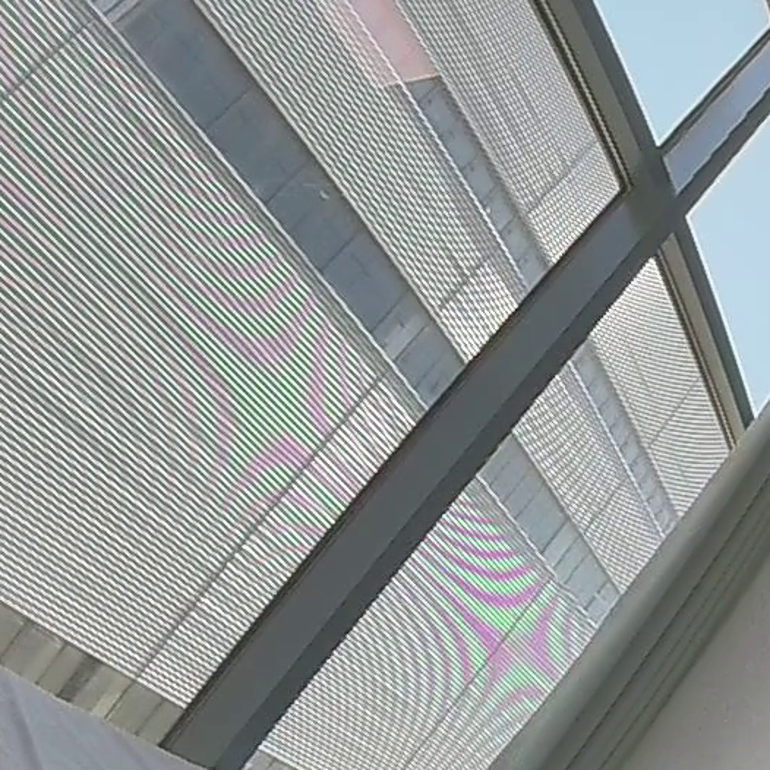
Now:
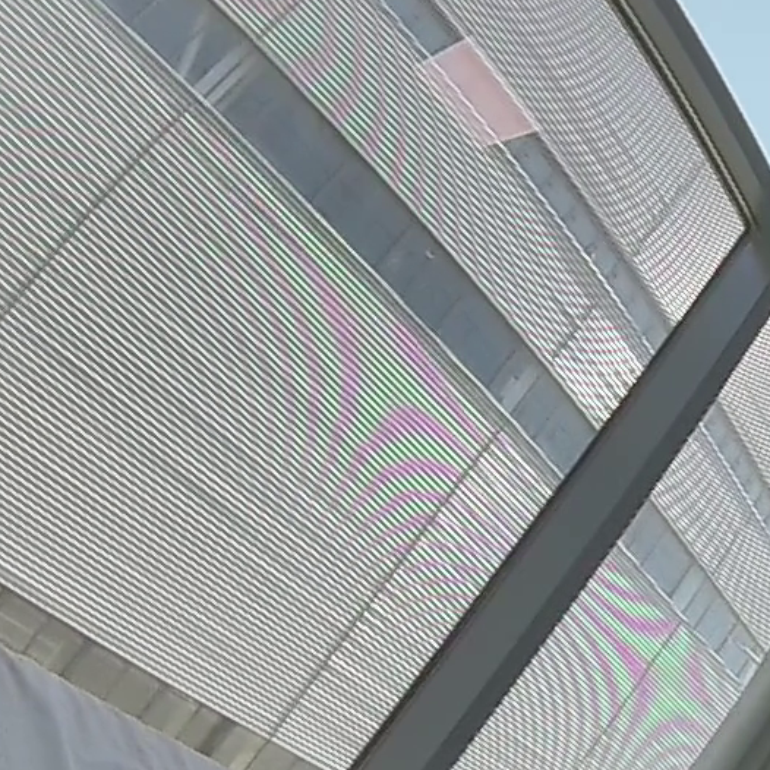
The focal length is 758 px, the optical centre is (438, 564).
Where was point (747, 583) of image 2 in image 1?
[618, 542]
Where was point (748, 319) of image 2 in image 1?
[612, 278]
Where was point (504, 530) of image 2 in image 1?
[353, 471]
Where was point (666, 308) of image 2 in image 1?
[533, 260]
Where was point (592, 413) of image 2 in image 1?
[449, 359]
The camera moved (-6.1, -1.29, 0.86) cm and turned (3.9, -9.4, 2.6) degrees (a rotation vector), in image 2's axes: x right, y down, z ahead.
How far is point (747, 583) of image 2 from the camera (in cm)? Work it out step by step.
Match in image 1: (618, 542)
Lens distortion: too large to triangulate
Estimated depth ≈ 189.6 cm
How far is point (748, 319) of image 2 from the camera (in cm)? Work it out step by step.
Match in image 1: (612, 278)
Lens distortion: too large to triangulate
Estimated depth ≈ 156.2 cm
